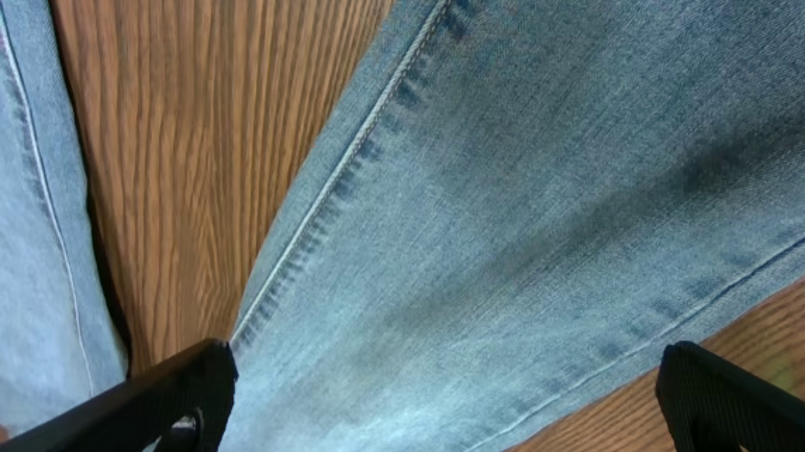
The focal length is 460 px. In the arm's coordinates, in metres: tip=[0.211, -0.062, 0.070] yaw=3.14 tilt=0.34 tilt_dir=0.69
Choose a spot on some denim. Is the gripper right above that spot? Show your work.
Denim: pixel (605, 154)
Going straight down, the gripper lands at: (508, 165)
Error right in the picture ~ 0.030 m
Error up in the picture ~ 0.009 m
Picture right, in the arm's axes = (cos(yaw), sin(yaw)) = (cos(3.14), sin(3.14)) = (-1.000, 0.002)
Picture up, in the arm's axes = (-sin(yaw), cos(yaw)) = (-0.002, -1.000)
Move = error right * picture right + error up * picture up = 0.030 * (-1.000, 0.002) + 0.009 * (-0.002, -1.000) = (-0.030, -0.009) m
Goal = tip + move = (0.211, -0.062) + (-0.030, -0.009) = (0.181, -0.071) m
Distance to move = sqrt((-0.030)**2 + (-0.009)**2) = 0.031 m
Lined up (within 0.02 m)? 0.031 >= 0.02, so no
